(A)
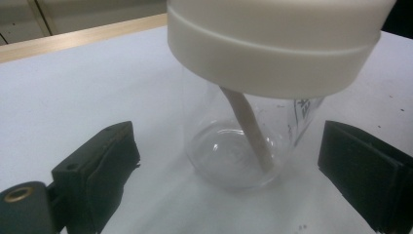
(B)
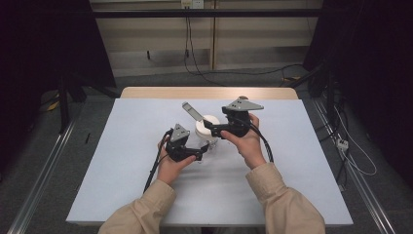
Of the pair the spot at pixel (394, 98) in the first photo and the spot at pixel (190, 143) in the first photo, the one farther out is the spot at pixel (394, 98) in the first photo.
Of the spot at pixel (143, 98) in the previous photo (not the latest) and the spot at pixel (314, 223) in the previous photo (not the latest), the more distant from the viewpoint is the spot at pixel (143, 98) in the previous photo (not the latest).
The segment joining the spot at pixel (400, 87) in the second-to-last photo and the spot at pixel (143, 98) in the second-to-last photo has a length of twenty-nine centimetres.
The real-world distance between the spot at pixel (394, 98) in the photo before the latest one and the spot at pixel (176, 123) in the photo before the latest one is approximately twenty-three centimetres.
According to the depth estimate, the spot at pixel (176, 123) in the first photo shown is eighteen centimetres from the camera.
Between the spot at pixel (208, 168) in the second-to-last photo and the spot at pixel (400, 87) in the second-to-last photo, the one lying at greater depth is the spot at pixel (400, 87) in the second-to-last photo.
